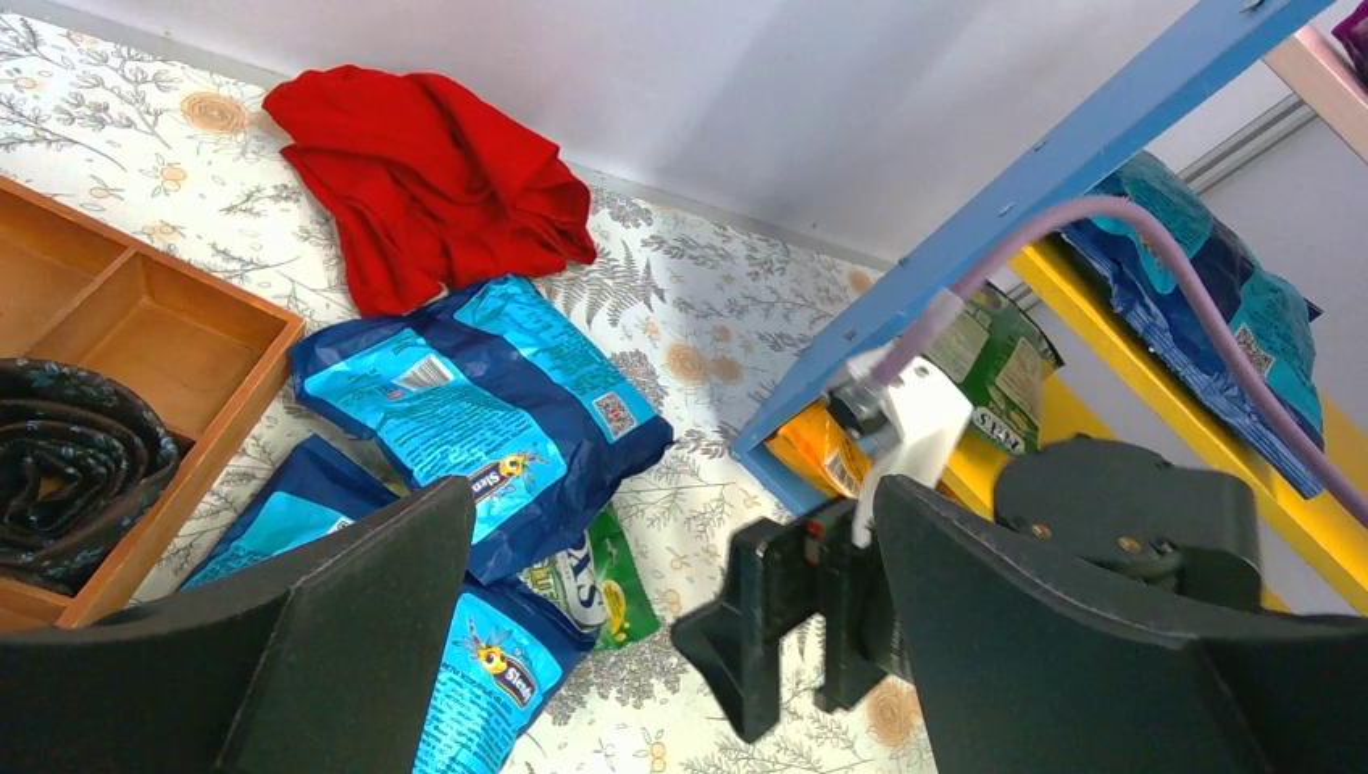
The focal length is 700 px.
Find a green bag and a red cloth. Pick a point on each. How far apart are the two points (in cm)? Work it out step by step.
Green bag: pixel (586, 579), depth: about 42.4 cm
Red cloth: pixel (454, 197), depth: about 49.1 cm
Gap across the image: about 27.4 cm
Depth gap = 49.1 - 42.4 = 6.7 cm
Straight-line distance = sqrt(gap across the image^2 + depth gap^2) = sqrt(27.4^2 + 6.7^2) = 28.2 cm
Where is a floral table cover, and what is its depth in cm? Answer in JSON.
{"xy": [139, 136], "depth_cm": 44.6}
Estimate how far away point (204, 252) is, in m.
0.430
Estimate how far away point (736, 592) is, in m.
0.288
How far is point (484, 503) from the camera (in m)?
0.379
